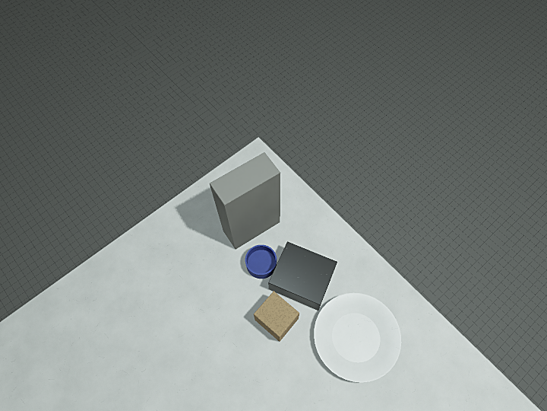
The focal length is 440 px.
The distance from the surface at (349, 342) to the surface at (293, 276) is 161 mm.
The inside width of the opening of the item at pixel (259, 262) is 57 mm.
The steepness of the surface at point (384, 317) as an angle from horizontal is 28 deg.
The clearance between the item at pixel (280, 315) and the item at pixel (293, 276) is 12 mm.
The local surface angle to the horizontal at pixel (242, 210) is 90 deg.
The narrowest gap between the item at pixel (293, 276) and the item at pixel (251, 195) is 59 mm.
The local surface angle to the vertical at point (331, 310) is 62 deg.
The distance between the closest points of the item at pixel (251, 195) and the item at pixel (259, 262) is 25 mm.
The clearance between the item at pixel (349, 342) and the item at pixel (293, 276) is 5 mm.
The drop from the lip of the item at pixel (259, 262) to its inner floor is 22 mm.
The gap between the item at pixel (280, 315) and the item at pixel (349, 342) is 32 mm.
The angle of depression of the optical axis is 64 deg.
